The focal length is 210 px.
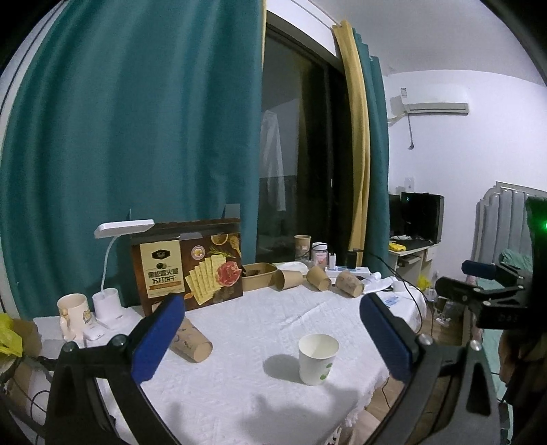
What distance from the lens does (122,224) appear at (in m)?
0.351

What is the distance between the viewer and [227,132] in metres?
0.661

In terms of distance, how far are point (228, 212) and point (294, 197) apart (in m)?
0.971

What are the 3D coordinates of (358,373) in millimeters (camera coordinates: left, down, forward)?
(-174, 279, 326)

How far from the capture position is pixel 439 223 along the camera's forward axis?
60.00 inches

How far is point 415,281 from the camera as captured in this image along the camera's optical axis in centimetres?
151.9

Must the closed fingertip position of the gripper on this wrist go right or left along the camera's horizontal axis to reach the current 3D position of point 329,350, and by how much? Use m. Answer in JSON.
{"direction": "right", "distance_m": 0.106}

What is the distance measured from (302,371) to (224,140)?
0.703 m

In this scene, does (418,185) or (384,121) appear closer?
(384,121)

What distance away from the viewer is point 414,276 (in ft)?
4.943

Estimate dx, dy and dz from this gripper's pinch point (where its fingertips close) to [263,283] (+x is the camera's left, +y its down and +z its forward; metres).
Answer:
(0.029, 0.149, 0.632)

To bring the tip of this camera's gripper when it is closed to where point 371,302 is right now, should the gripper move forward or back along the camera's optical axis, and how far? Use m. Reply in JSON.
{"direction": "back", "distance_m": 0.037}

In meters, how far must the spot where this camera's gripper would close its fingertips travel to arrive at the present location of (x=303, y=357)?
0.248

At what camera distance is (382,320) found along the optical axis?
0.081 meters

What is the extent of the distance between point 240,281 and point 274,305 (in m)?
0.139

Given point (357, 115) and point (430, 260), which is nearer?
point (357, 115)

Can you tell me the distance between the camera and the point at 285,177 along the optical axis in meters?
1.657

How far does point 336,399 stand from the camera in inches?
10.63

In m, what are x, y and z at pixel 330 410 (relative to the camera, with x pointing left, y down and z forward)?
(-0.098, 0.292, 0.247)

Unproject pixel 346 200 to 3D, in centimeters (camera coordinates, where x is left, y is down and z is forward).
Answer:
(-50.6, -22.6, 133.8)

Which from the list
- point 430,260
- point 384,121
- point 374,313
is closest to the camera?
point 374,313

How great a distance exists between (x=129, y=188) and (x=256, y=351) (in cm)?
56.1

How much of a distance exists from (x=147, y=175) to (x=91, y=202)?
0.193m

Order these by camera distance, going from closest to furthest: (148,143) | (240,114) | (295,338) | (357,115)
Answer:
1. (295,338)
2. (148,143)
3. (240,114)
4. (357,115)

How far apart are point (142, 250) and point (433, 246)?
2.092 meters

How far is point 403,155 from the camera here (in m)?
1.928

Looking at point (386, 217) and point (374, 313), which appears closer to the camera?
point (374, 313)
